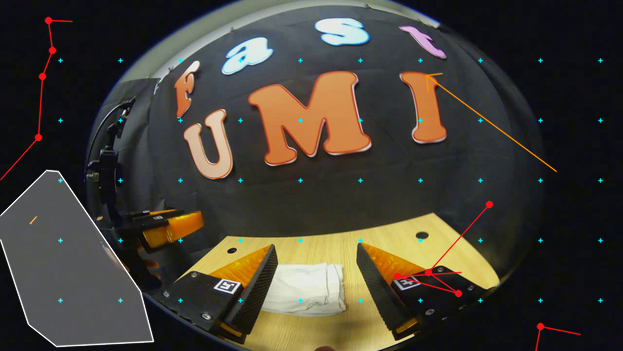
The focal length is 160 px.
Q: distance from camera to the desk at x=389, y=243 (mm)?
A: 489
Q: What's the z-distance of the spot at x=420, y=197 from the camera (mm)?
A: 548
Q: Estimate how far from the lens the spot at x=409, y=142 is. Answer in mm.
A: 471
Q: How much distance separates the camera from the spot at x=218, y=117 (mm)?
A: 501
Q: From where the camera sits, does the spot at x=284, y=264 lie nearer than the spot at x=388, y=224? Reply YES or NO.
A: YES
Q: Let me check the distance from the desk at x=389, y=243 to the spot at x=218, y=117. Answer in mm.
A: 872
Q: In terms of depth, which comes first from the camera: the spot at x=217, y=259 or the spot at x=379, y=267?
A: spot at x=379, y=267
